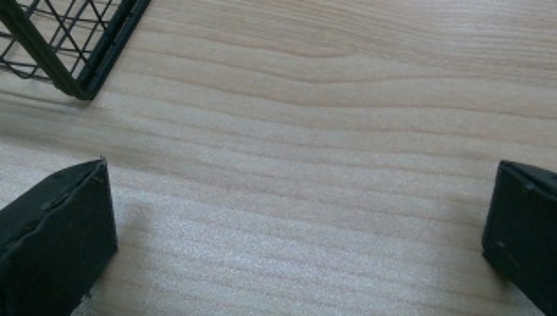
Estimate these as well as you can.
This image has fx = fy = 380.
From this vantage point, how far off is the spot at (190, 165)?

0.105 metres.

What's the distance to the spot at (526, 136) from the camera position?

0.112 metres.

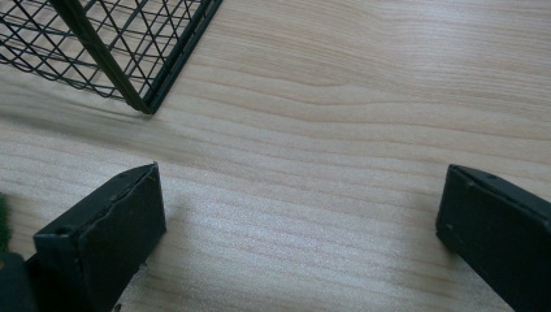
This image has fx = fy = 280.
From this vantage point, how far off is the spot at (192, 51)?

0.132 metres.

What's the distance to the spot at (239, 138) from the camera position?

0.111 metres.

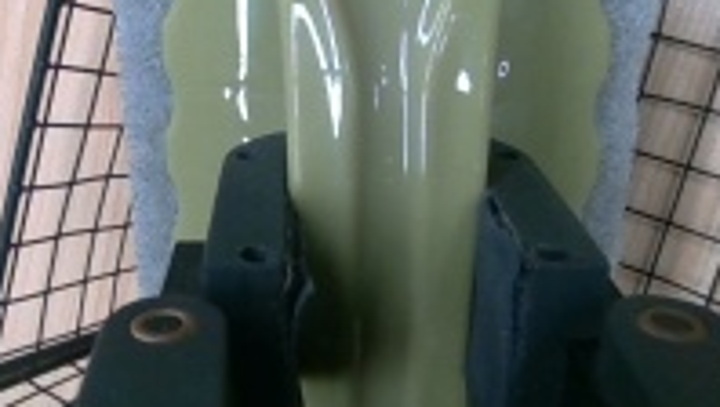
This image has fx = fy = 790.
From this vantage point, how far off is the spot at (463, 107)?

0.086 metres.

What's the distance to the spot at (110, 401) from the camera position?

0.062 metres.

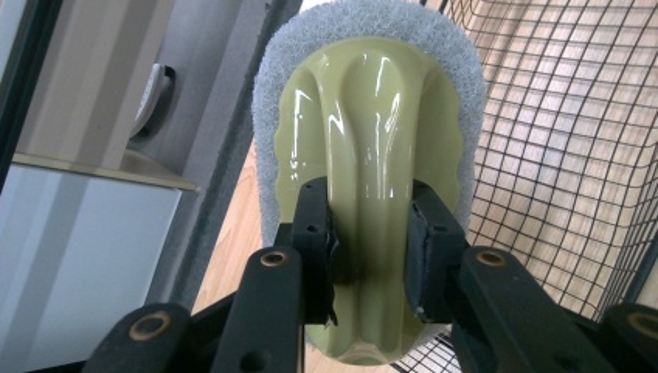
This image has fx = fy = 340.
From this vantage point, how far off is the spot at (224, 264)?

0.408 metres.

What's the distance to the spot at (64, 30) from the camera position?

0.968 metres.

